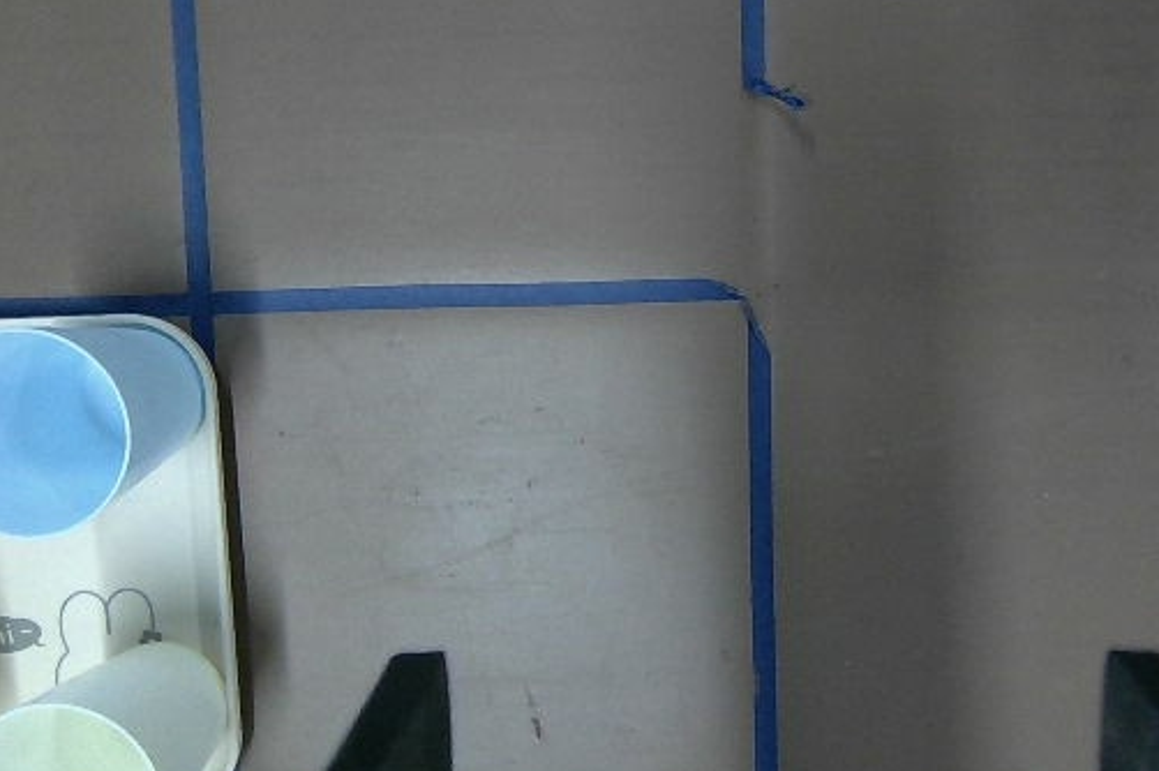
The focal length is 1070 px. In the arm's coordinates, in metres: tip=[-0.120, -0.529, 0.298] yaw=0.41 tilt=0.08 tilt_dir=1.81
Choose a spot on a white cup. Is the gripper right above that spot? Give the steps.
White cup: pixel (100, 758)
Where the gripper would land: (728, 396)
Gap right in the image: about -0.280 m
Gap up in the image: about -0.156 m
Image right, in the arm's axes = (cos(yaw), sin(yaw)) = (cos(0.41), sin(0.41)) = (0.917, 0.399)
Image up, in the arm's axes = (-sin(yaw), cos(yaw)) = (-0.399, 0.917)
Move = gap right * image right + gap up * image up = -0.280 * (0.917, 0.399) + (-0.156) * (-0.399, 0.917) = (-0.195, -0.255) m
Target = tip + move = (-0.120, -0.529) + (-0.195, -0.255) = (-0.315, -0.784) m
Distance to move = sqrt((-0.195)^2 + (-0.255)^2) = 0.321 m
Lined up (within 0.02 m)? 0.321 >= 0.02, so no
